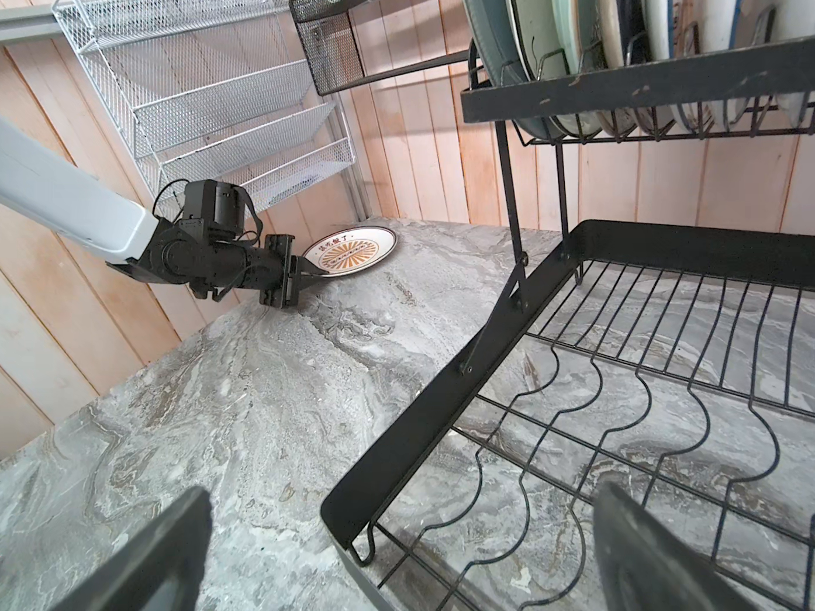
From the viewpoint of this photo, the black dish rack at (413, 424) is 28.4 centimetres away.
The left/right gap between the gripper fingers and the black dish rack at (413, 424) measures 1.2 centimetres right.
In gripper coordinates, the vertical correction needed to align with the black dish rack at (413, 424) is 12.6 centimetres down.
